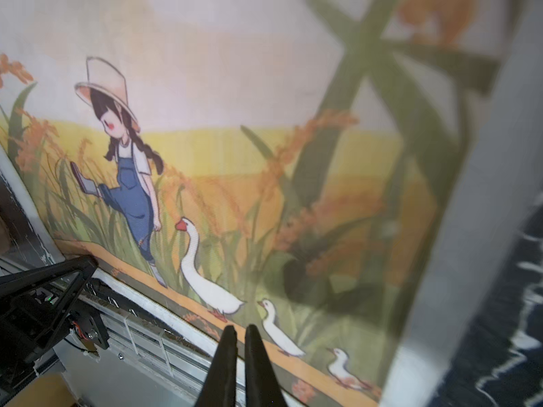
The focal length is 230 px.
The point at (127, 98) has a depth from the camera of 3.8 inches.
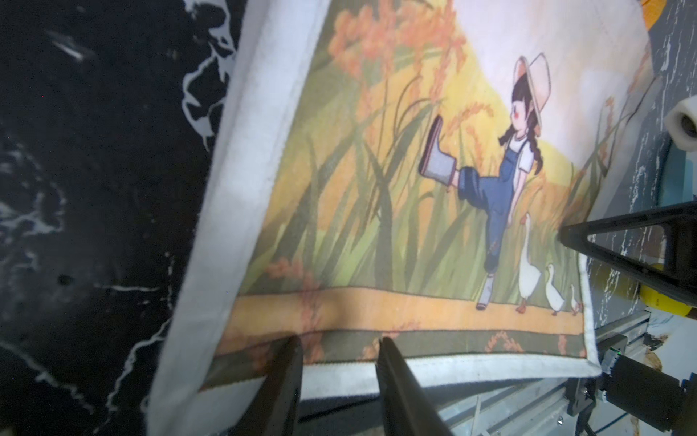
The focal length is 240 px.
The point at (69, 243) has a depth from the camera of 2.7 inches.
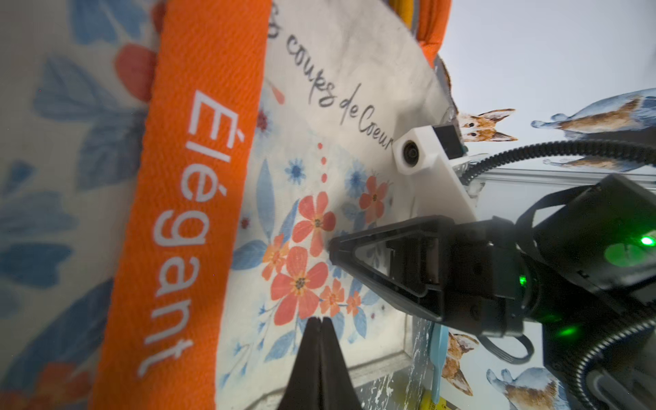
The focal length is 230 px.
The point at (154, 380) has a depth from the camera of 3.2 inches.
